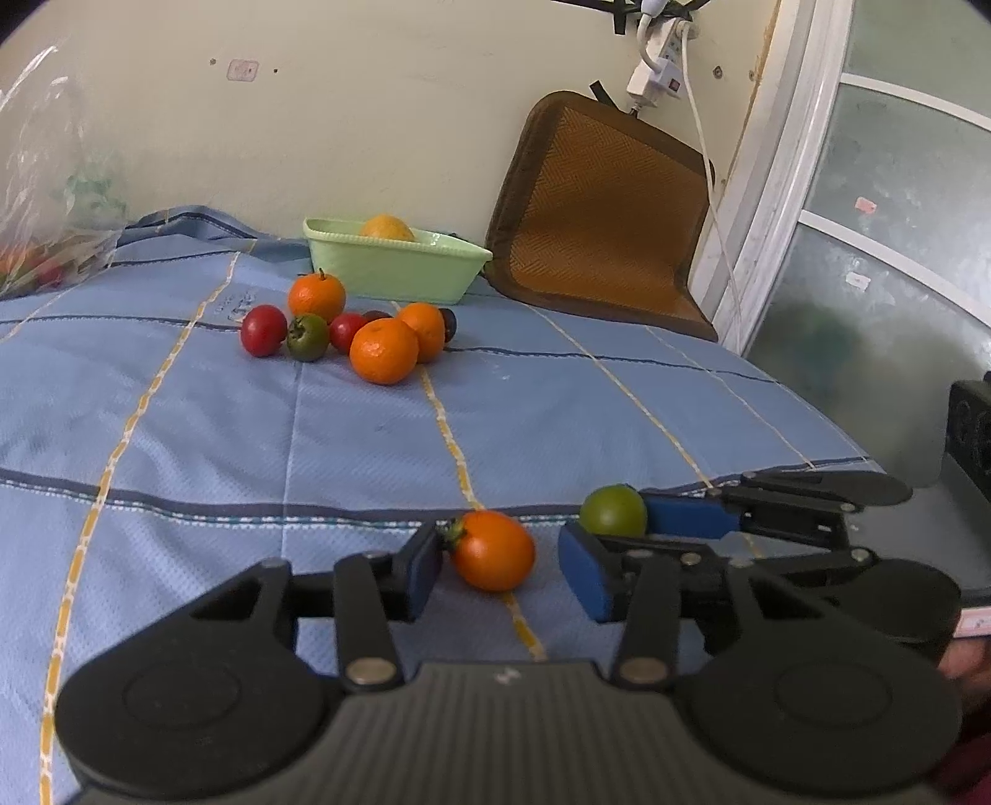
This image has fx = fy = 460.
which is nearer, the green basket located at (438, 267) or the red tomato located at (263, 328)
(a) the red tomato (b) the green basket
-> a
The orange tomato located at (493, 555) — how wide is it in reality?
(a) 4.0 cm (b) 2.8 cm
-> b
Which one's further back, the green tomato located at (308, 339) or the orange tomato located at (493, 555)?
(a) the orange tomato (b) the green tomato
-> b
